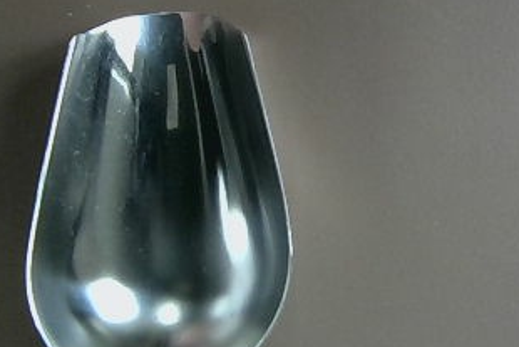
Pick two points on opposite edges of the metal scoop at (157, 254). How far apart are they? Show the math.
Actual size: about 9.6 cm
Edges: (30, 234), (287, 275)
Apparent size = sqrt((287 - 30)^2 + (275 - 234)^2) = 260 px
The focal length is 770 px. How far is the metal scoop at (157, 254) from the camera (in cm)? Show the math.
Distance from the camera = focal length * actual size / apparent size = 770 * 9.6 / 260 = 28.4 cm
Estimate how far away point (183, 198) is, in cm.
29.6
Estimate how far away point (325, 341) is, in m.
0.320
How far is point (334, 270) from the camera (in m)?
0.321
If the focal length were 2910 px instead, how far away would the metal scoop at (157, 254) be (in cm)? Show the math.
Distance from the camera = focal length * actual size / apparent size = 2910 * 9.6 / 260 = 107.4 cm
